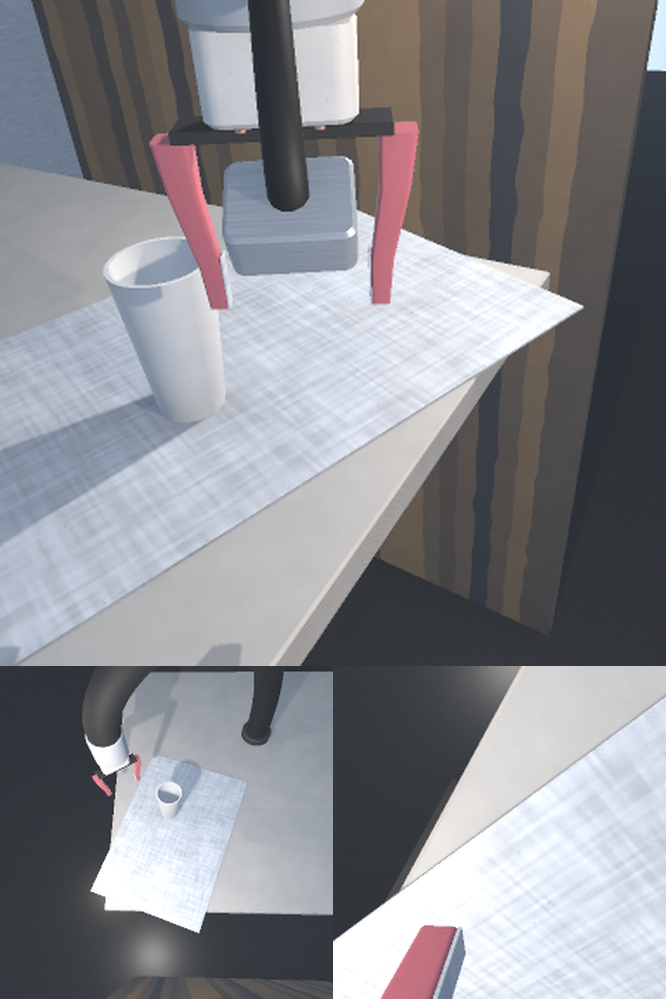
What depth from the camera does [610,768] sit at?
202 millimetres

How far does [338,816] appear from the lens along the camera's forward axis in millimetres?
1311

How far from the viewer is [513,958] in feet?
0.930

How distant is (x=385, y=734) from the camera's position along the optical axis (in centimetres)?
115.0

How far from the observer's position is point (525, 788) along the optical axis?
218 mm

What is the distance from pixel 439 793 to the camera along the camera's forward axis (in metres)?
1.220

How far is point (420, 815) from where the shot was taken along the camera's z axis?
1.268 meters

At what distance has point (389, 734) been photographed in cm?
114.9
